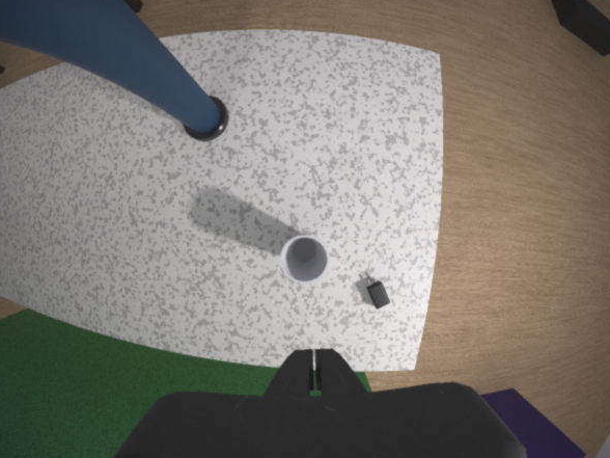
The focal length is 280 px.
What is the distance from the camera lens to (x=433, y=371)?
4.308 feet

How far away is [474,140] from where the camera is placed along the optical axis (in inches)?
48.68

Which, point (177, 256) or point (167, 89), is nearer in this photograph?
point (167, 89)

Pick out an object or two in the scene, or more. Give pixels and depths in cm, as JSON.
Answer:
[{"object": "cup", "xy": [304, 259], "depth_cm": 51.6}, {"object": "plug", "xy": [378, 294], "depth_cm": 50.4}]

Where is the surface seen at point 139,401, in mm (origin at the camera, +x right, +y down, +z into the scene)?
(-490, 504, 629)

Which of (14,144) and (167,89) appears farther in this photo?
(14,144)

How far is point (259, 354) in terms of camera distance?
0.532m

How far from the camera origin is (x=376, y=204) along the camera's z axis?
51.5cm

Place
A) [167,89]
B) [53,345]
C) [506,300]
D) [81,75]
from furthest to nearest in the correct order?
1. [506,300]
2. [53,345]
3. [81,75]
4. [167,89]

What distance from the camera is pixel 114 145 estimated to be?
0.503 metres

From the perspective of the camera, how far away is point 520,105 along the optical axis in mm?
1222

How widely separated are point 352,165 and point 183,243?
0.354m

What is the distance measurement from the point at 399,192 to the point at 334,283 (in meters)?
0.211

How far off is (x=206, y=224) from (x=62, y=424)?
69.2 cm

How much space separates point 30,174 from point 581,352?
326.7 centimetres

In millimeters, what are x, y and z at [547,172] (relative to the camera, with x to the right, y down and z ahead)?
(1454, -347, 1247)

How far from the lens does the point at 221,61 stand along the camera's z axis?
0.494m

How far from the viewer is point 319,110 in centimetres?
50.3
